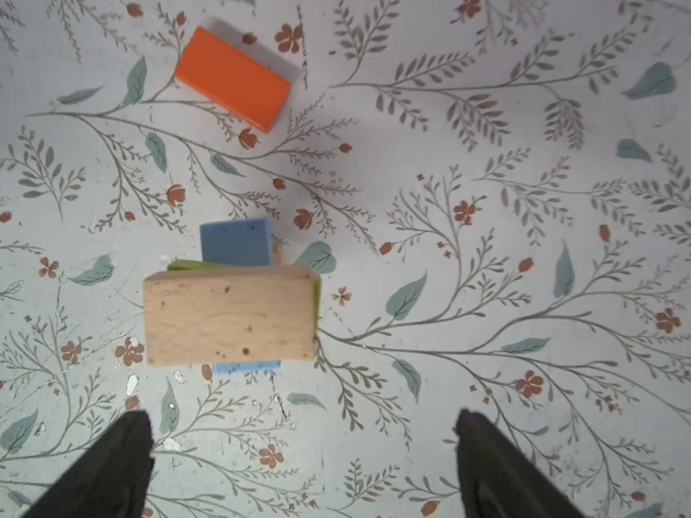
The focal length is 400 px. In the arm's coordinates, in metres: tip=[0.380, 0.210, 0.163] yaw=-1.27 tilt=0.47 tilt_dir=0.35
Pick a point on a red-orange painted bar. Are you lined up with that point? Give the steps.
Red-orange painted bar: pixel (231, 79)
Going straight down, the gripper lands at: (303, 363)
Error right in the picture ≈ -0.041 m
Error up in the picture ≈ 0.118 m
Picture right, in the arm's axes = (cos(yaw), sin(yaw)) = (cos(-1.27), sin(-1.27)) = (0.296, -0.955)
Picture up, in the arm's axes = (-sin(yaw), cos(yaw)) = (0.955, 0.296)
Move = error right * picture right + error up * picture up = -0.041 * (0.296, -0.955) + 0.118 * (0.955, 0.296) = (0.101, 0.074) m
New position = tip + move = (0.380, 0.210) + (0.101, 0.074) = (0.481, 0.284) m
Distance to move = sqrt(0.101^2 + 0.074^2) = 0.125 m
Lined up (within 0.02 m)? 0.125 >= 0.02, so no
